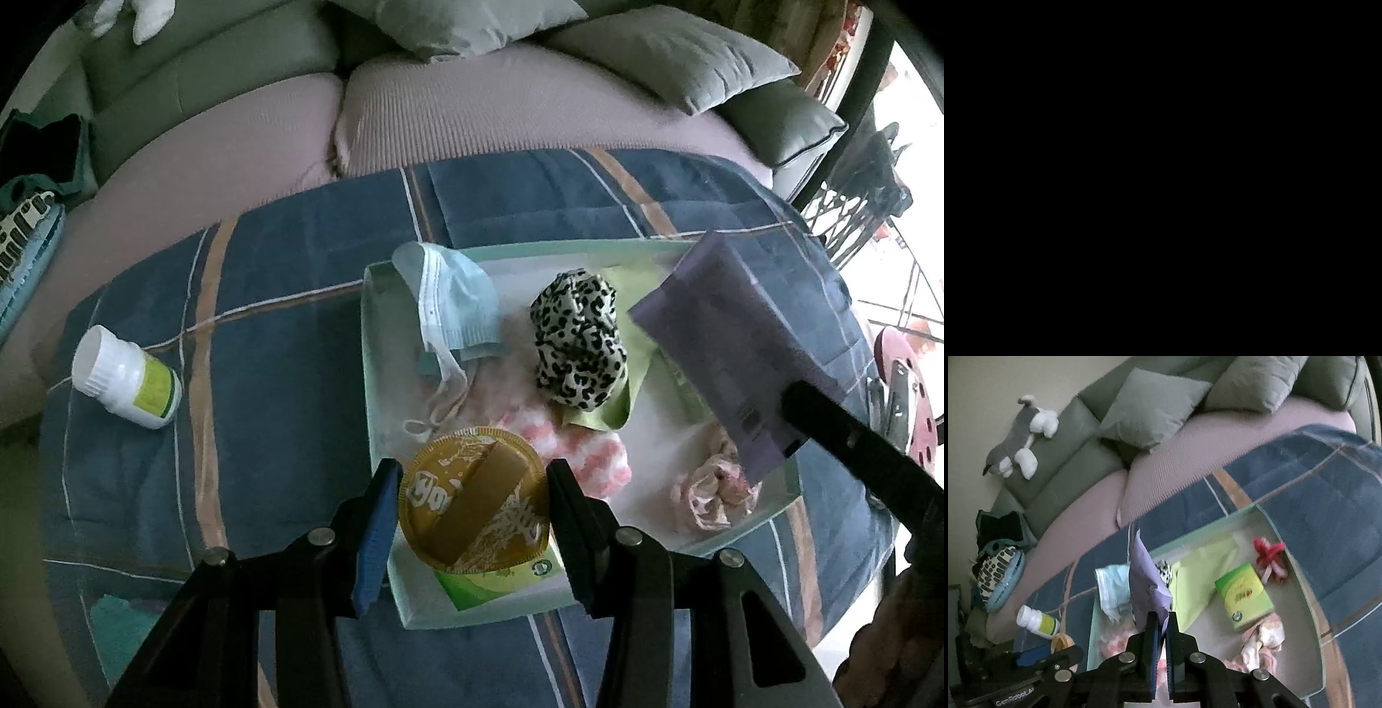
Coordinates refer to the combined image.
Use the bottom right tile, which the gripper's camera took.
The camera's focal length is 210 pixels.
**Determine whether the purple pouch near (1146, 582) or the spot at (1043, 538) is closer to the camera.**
The purple pouch near (1146, 582)

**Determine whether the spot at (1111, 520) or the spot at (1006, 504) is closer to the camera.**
The spot at (1111, 520)

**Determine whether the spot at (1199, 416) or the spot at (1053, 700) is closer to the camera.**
The spot at (1053, 700)

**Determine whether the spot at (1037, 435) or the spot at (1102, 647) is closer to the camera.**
The spot at (1102, 647)

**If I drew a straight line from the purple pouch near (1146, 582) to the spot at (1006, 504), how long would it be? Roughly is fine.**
Approx. 61 inches

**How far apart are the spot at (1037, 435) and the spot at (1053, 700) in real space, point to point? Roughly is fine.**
Approx. 52 inches

